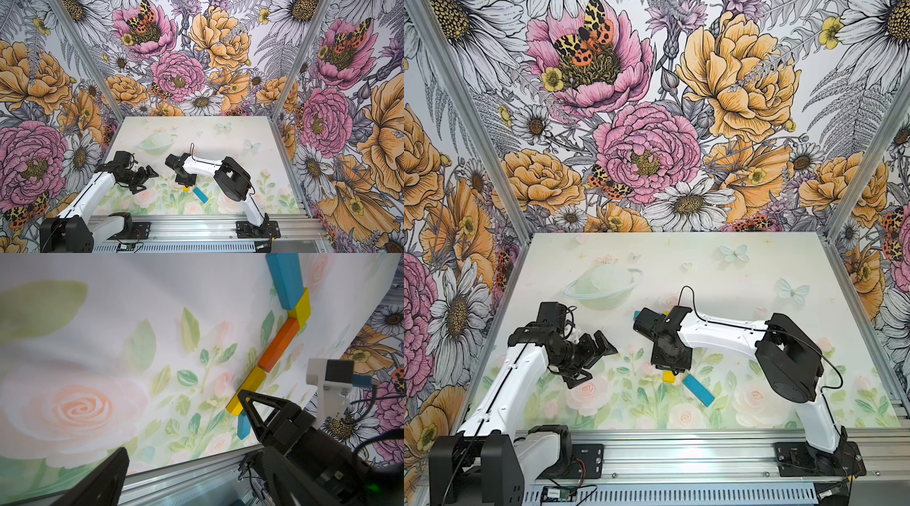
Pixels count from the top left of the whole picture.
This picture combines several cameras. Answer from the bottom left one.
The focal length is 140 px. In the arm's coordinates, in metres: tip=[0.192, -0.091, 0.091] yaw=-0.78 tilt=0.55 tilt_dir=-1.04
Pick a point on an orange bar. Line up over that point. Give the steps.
Orange bar: at (279, 346)
Going straight down, the gripper lands at: (159, 385)
Gap right in the picture ≈ 0.199 m
Gap up in the picture ≈ -0.002 m
Picture right, in the arm's axes = (cos(yaw), sin(yaw)) = (cos(-0.78), sin(-0.78)) = (0.711, -0.703)
Picture up, in the arm's axes = (-sin(yaw), cos(yaw)) = (0.703, 0.711)
Move = gap right × picture right + gap up × picture up = 0.199 × (0.711, -0.703) + (-0.002) × (0.703, 0.711) = (0.140, -0.141) m
New position = tip + move = (0.192, -0.091) + (0.140, -0.141) = (0.332, -0.232) m
Length of the move = √(0.140² + (-0.141)²) = 0.199 m
Already lined up (within 0.02 m)? 0.199 ≥ 0.02, so no
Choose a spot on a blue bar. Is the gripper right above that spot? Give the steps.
Blue bar: at (242, 426)
Going straight down, the gripper lands at: (159, 385)
Gap right in the picture ≈ 0.152 m
Gap up in the picture ≈ -0.158 m
Picture right, in the arm's axes = (cos(yaw), sin(yaw)) = (cos(-0.78), sin(-0.78)) = (0.711, -0.703)
Picture up, in the arm's axes = (-sin(yaw), cos(yaw)) = (0.703, 0.711)
Move = gap right × picture right + gap up × picture up = 0.152 × (0.711, -0.703) + (-0.158) × (0.703, 0.711) = (-0.003, -0.219) m
New position = tip + move = (0.192, -0.091) + (-0.003, -0.219) = (0.189, -0.310) m
Length of the move = √((-0.003)² + (-0.219)²) = 0.219 m
Lined up (within 0.02 m)? 0.219 ≥ 0.02, so no
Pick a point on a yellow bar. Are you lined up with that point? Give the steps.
Yellow bar: at (253, 379)
Going straight down, the gripper lands at: (159, 385)
Gap right in the picture ≈ 0.152 m
Gap up in the picture ≈ -0.046 m, ignoring height (the point only appears above the landing spot because of the viewpoint)
Picture right, in the arm's axes = (cos(yaw), sin(yaw)) = (cos(-0.78), sin(-0.78)) = (0.711, -0.703)
Picture up, in the arm's axes = (-sin(yaw), cos(yaw)) = (0.703, 0.711)
Move = gap right × picture right + gap up × picture up = 0.152 × (0.711, -0.703) + (-0.046) × (0.703, 0.711) = (0.076, -0.140) m
New position = tip + move = (0.192, -0.091) + (0.076, -0.140) = (0.268, -0.231) m
Length of the move = √(0.076² + (-0.140)²) = 0.159 m
Lined up (within 0.02 m)? 0.159 ≥ 0.02, so no
